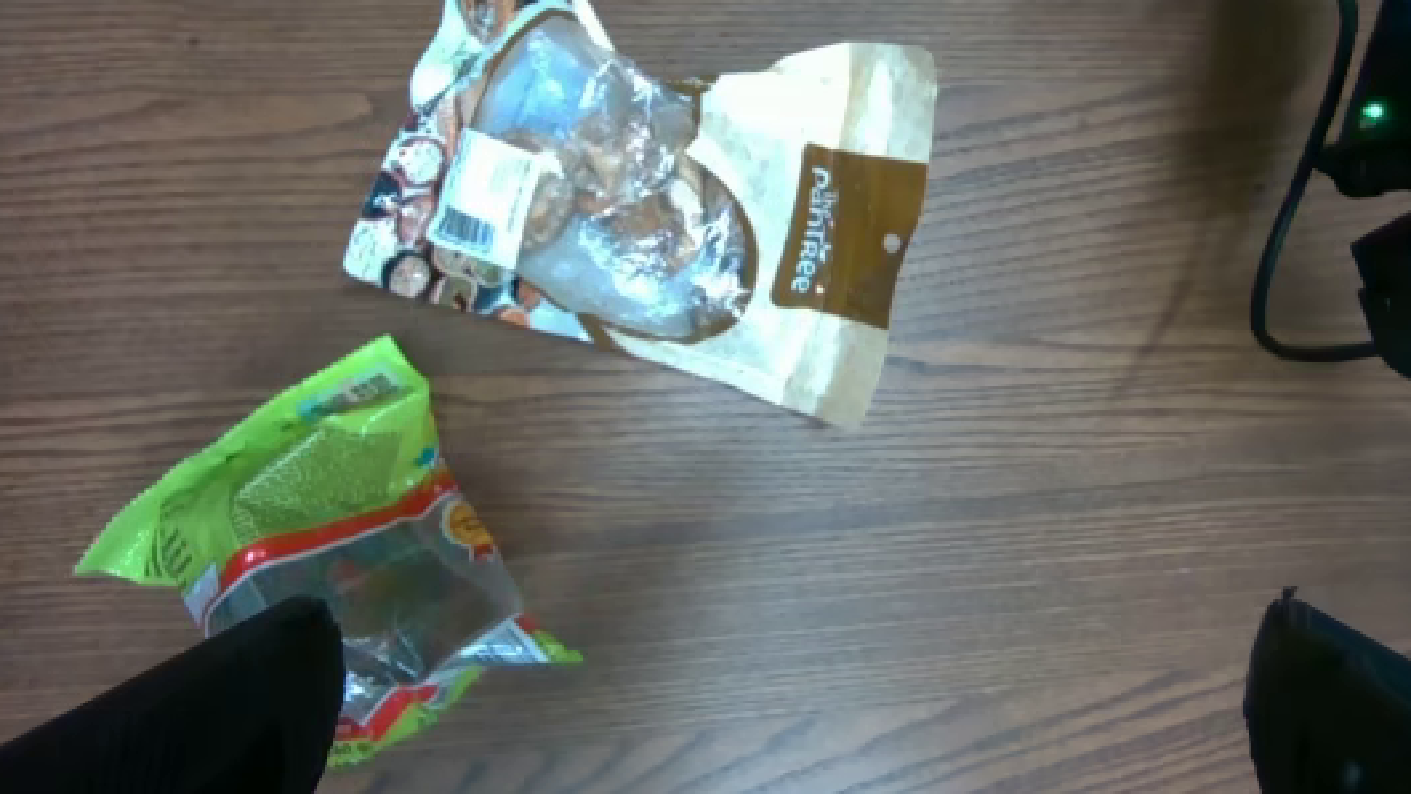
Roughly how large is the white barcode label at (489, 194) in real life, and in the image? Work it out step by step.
True span ~ 4.6 cm
Endpoints: (470, 253), (506, 144)
Span in the image = sqrt((506 - 470)**2 + (253 - 144)**2) = 115 px
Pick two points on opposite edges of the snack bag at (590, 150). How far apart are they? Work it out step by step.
True span ~ 21.2 cm
Endpoints: (410, 93), (902, 249)
Span in the image = sqrt((902 - 410)**2 + (249 - 93)**2) = 516 px
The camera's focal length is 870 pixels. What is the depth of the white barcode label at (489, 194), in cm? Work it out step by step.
Distance = focal length * true span / span in the image = 870 * 4.6 / 115 = 34.8 cm
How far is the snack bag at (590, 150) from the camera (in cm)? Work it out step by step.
Distance = focal length * true span / span in the image = 870 * 21.2 / 516 = 35.7 cm
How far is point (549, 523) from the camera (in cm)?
37.0
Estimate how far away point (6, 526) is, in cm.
33.9
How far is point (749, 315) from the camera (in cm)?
36.6
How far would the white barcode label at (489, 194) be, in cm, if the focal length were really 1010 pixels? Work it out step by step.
Distance = focal length * true span / span in the image = 1010 * 4.6 / 115 = 40.4 cm
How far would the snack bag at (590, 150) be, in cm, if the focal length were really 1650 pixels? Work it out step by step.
Distance = focal length * true span / span in the image = 1650 * 21.2 / 516 = 67.8 cm
